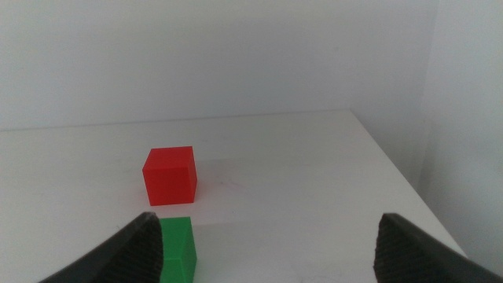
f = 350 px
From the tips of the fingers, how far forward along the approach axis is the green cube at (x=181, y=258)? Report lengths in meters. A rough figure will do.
0.13 m
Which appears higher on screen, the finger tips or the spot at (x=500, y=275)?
the finger tips
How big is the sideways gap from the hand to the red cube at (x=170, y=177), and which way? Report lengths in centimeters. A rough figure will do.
10 cm left
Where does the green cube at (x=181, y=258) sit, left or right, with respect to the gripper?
left
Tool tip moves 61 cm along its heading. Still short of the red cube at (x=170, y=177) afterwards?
no
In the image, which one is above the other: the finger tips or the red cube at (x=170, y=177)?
the red cube at (x=170, y=177)
